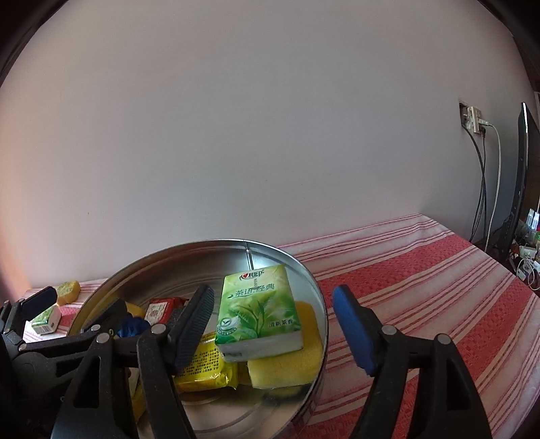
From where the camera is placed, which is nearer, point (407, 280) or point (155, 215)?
point (407, 280)

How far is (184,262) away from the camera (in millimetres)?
282

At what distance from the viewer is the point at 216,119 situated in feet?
0.91

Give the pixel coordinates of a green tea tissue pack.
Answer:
[258,310]

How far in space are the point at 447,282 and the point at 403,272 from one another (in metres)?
0.08

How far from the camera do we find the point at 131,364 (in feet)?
0.20

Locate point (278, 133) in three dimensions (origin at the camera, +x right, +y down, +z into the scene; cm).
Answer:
(1.2, -15.7, 30.3)

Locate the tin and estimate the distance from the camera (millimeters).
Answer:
(313, 287), 182 millimeters

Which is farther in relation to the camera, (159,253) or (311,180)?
(311,180)

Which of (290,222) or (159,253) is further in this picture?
(290,222)

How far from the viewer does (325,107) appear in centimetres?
29.2

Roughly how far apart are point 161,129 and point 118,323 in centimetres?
28.6

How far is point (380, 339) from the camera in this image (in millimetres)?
67

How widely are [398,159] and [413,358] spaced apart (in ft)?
1.35

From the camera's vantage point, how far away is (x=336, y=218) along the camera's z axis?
0.39 metres

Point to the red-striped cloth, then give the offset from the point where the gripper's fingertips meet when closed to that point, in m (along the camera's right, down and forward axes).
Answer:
[421, 270], offset (0.228, 0.021, 0.124)

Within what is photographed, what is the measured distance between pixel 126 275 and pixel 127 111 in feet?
0.86

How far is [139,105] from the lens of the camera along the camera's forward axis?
238 mm

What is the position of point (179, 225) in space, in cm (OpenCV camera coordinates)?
(-16.2, -1.3, 34.0)

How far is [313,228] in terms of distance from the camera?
15.26 inches
